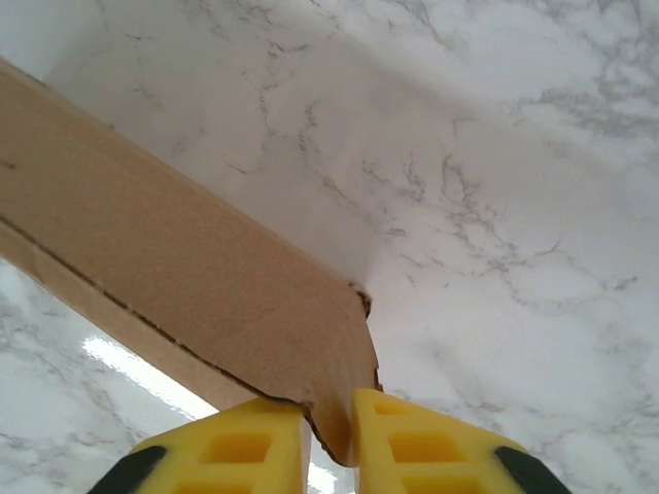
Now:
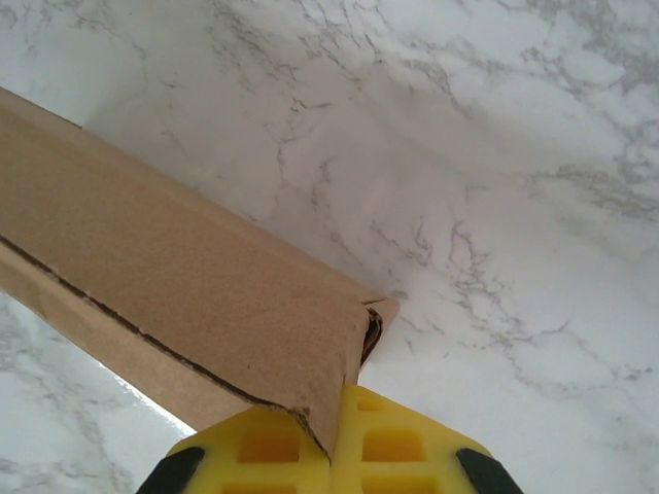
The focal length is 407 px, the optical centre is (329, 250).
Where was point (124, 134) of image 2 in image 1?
[92, 94]
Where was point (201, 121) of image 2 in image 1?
[175, 74]
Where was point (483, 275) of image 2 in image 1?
[476, 205]
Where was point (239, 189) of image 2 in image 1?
[224, 142]
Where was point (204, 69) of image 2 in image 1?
[171, 17]
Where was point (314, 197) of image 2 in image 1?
[302, 142]
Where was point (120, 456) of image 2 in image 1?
[136, 419]
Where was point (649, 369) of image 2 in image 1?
[635, 278]
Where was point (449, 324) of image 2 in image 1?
[447, 256]
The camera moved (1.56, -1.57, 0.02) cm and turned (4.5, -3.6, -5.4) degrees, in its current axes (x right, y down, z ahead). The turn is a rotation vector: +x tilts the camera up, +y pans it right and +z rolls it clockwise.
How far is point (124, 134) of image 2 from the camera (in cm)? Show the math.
Match in image 1: (92, 94)
Lens distortion: small
Without the rotation = (92, 94) rotated by (-4.5, 3.6, 5.4) degrees = (144, 115)
Parallax in x = 144 - 124 = 20 px
Pixels from centre = 144 - 329 = -185 px
Depth = (focal length * move right - pixels from centre * move ahead) / parallax = (407 * 1.56 - (-185) * 0.02) / 20 = (634.92 - (-3.7)) / 20 = 638.62 / 20 = 31.9 cm
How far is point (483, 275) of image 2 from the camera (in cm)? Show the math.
Match in image 1: (476, 205)
Lens distortion: small
Without the rotation = (476, 205) rotated by (-4.5, 3.6, 5.4) degrees = (507, 252)
Parallax in x = 507 - 483 = 24 px
Pixels from centre = 507 - 329 = 178 px
Depth = (focal length * move right - pixels from centre * move ahead) / parallax = (407 * 1.56 - 178 * 0.02) / 24 = (634.92 - 3.56) / 24 = 631.36 / 24 = 26.3 cm
